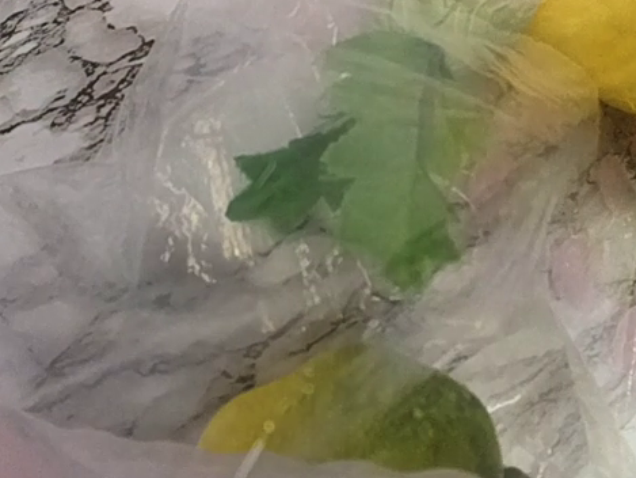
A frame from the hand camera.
Taking depth into account, what's the distance between the surface at x=591, y=126 and the surface at x=73, y=76?
A) 2.8cm B) 9.5cm C) 5.1cm D) 17.5cm
Answer:
D) 17.5cm
I need the actual distance from the surface at x=604, y=10 to the surface at x=171, y=249, not the on-screen one.
A) 7.8cm B) 14.0cm C) 25.0cm
Answer:
B) 14.0cm
depth from camera for the surface at x=591, y=126
A) 3.2cm B) 6.9cm C) 14.7cm D) 31.5cm
Answer:
C) 14.7cm
Is the separation between the surface at x=452, y=273 and the camera under 6cm?
A) Yes B) No
Answer:
B) No
How far back from the lens is the surface at x=190, y=299?
A) 24.0cm B) 5.3cm C) 11.2cm
Answer:
C) 11.2cm
Compute the depth of the surface at x=73, y=76 in camera coordinates.
A) 2.7cm B) 7.0cm C) 11.3cm D) 4.4cm
Answer:
C) 11.3cm
Estimate how far from the lens the surface at x=402, y=302 is.
A) 8.1cm B) 12.3cm
Answer:
B) 12.3cm
What's the camera depth reading for the surface at x=604, y=10?
A) 10.5cm B) 7.2cm C) 15.4cm D) 22.5cm
Answer:
A) 10.5cm
